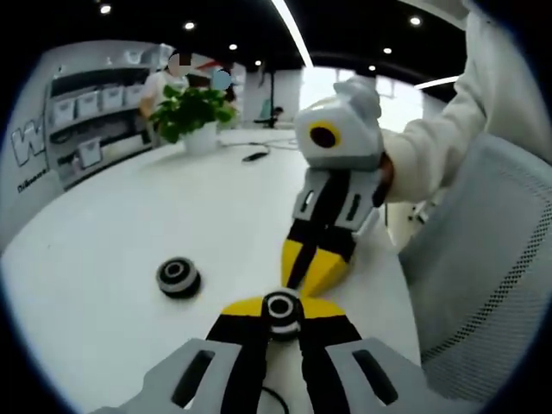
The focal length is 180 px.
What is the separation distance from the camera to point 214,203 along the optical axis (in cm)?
29.7

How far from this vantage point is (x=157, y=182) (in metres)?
0.39

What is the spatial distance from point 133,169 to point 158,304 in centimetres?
68.2

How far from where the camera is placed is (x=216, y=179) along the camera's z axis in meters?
0.40

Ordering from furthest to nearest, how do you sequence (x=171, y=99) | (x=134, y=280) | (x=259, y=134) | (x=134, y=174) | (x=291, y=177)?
(x=259, y=134) → (x=171, y=99) → (x=134, y=174) → (x=291, y=177) → (x=134, y=280)

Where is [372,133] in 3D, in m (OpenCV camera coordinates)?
(0.077, -0.066, 0.130)

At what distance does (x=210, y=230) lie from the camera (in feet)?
0.75

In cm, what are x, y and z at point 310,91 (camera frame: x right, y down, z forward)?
(85.5, -335.3, 427.8)

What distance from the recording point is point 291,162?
529 mm

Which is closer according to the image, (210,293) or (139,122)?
(210,293)

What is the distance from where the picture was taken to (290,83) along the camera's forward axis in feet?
14.10

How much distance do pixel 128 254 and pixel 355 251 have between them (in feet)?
0.94

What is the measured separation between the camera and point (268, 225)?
245 mm

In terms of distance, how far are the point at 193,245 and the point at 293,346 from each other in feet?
0.52

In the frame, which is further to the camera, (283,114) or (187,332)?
(283,114)

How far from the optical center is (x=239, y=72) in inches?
137.79

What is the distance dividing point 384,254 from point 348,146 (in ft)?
0.46

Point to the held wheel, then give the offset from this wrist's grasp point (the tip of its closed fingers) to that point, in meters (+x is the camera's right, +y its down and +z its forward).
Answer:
(282, 309), offset (-0.002, 0.013, 0.006)
